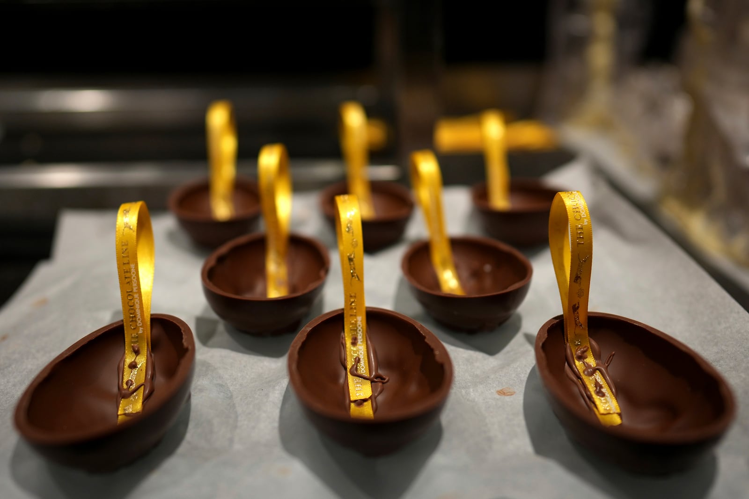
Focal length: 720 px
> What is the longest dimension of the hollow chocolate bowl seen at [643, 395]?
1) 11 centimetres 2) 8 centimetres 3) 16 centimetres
2)
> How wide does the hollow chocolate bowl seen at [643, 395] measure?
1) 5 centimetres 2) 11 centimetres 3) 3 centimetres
1)
